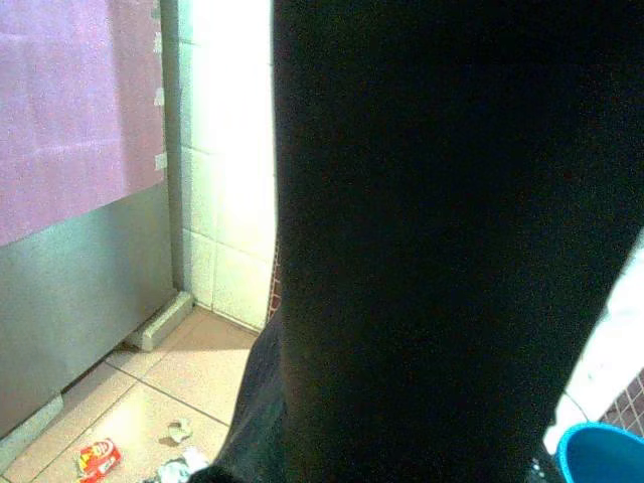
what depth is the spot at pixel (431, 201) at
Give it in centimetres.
6.3cm or so.
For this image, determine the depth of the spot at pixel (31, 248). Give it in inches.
Around 26.1in.
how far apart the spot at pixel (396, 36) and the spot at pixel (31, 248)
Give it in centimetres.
77.4cm
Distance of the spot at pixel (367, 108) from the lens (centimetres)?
It's 6.1cm away.
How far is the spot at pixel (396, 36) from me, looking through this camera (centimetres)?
Roughly 5.8cm from the viewpoint.
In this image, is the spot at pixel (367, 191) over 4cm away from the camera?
yep
